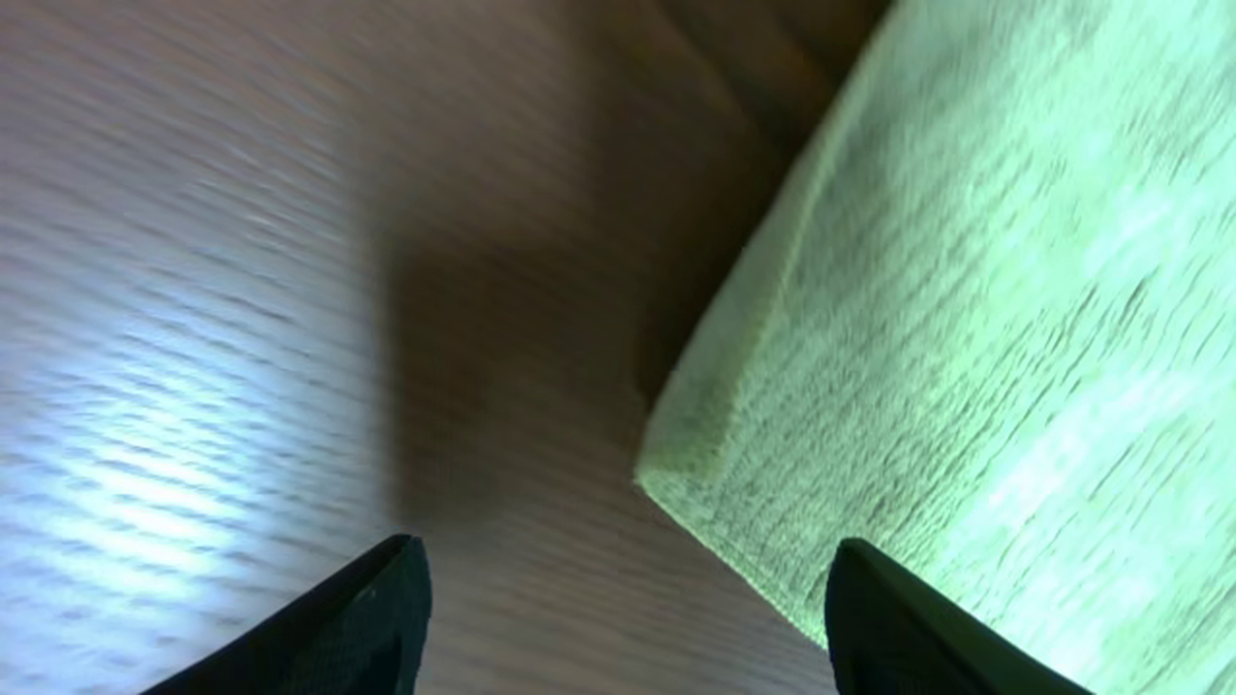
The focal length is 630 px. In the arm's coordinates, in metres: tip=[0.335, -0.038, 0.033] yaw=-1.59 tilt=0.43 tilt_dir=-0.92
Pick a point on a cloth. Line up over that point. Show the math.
Cloth: pixel (951, 394)
Where the gripper would land: (548, 463)
Error right in the picture ~ 0.109 m
Error up in the picture ~ 0.008 m
Picture right, in the arm's axes = (cos(yaw), sin(yaw)) = (cos(-1.59), sin(-1.59)) = (-0.019, -1.000)
Picture up, in the arm's axes = (-sin(yaw), cos(yaw)) = (1.000, -0.019)
Move = error right * picture right + error up * picture up = 0.109 * (-0.019, -1.000) + 0.008 * (1.000, -0.019) = (0.006, -0.109) m
New position = tip + move = (0.335, -0.038) + (0.006, -0.109) = (0.341, -0.147) m
Length of the move = sqrt(0.006**2 + (-0.109)**2) = 0.109 m
Already lined up (within 0.02 m)? 0.109 >= 0.02, so no
